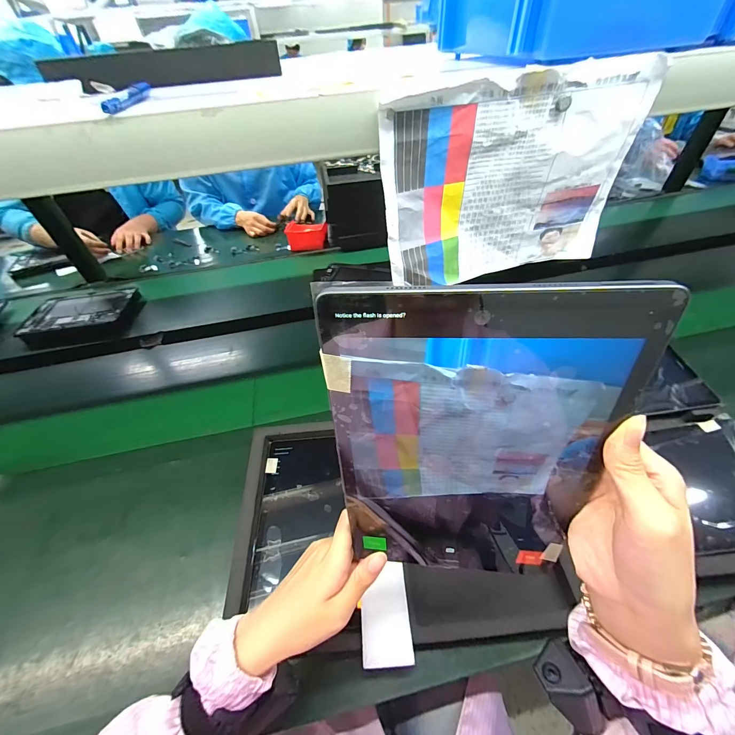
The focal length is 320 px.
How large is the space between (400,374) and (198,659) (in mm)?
276

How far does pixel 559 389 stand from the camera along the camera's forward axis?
171mm

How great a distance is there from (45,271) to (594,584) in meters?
1.51

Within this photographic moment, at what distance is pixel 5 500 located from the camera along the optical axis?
0.48m

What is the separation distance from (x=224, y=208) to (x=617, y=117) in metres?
1.19

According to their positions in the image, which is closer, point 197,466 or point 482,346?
point 482,346

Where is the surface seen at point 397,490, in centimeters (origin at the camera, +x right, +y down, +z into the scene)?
(2.2, 8.9, 23.4)

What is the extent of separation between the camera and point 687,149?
1191mm

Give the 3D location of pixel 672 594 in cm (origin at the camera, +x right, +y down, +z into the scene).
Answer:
(15.4, 11.5, 16.2)

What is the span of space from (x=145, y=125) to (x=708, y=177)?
6.625 feet

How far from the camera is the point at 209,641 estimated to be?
25.7 centimetres

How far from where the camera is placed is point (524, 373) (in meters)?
0.17

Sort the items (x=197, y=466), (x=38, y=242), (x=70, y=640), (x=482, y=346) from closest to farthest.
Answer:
1. (x=482, y=346)
2. (x=70, y=640)
3. (x=197, y=466)
4. (x=38, y=242)

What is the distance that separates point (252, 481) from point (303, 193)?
46.93 inches

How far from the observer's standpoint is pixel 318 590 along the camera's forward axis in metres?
0.25

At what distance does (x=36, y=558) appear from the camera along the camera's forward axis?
44.2 cm

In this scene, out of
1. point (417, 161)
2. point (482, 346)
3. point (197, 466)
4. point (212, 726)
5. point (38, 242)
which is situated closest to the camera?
point (482, 346)

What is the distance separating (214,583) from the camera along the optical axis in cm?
43.4

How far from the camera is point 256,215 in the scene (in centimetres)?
114.4

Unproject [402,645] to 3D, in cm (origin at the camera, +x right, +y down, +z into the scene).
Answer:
(3.7, 29.0, 33.5)

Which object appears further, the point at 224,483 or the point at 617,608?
the point at 224,483

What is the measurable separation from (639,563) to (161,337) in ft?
2.97

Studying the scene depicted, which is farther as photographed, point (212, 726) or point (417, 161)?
point (417, 161)
